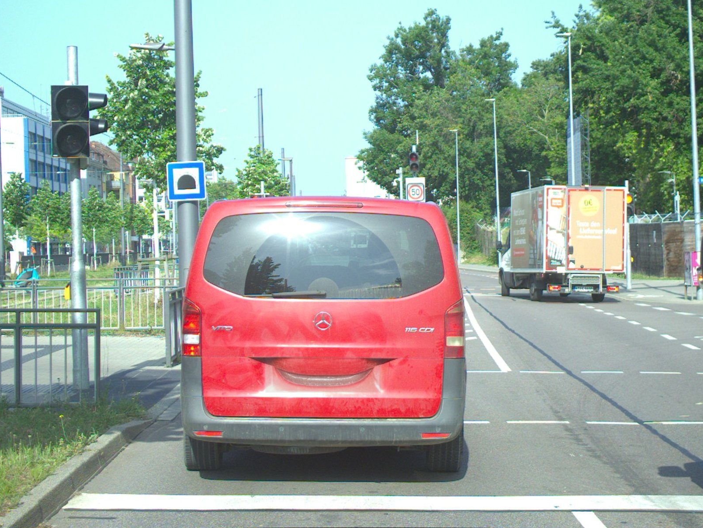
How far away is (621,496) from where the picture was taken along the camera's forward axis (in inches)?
372

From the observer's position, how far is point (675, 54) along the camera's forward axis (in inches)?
2794

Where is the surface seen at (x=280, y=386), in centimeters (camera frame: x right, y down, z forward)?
(-43, 73, 911)

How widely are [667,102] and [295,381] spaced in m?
63.8

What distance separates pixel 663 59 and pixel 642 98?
7.25 metres

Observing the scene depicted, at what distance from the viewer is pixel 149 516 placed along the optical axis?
8.58 m

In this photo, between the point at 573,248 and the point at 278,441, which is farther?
the point at 573,248

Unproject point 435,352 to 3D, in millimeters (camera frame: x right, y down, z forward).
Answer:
(505, 530, 9087)

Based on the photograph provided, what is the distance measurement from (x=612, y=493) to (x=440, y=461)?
45.1 inches

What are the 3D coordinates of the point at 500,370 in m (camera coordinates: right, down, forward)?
(1.84, 1.29, 18.52)

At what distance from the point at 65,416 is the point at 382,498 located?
443 centimetres

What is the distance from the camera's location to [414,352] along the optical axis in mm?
9089

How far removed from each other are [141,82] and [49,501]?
26.6m

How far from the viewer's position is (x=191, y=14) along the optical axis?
24.0 metres

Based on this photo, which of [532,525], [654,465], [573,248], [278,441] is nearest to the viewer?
[532,525]

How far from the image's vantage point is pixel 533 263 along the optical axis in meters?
41.4

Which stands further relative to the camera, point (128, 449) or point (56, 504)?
point (128, 449)

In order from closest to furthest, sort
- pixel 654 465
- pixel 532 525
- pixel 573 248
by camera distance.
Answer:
pixel 532 525 < pixel 654 465 < pixel 573 248

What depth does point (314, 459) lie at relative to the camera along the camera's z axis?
30.4 feet

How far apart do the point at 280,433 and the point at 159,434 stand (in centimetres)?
333

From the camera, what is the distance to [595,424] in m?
13.1

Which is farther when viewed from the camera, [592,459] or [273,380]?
[592,459]

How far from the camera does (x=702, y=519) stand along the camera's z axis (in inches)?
339
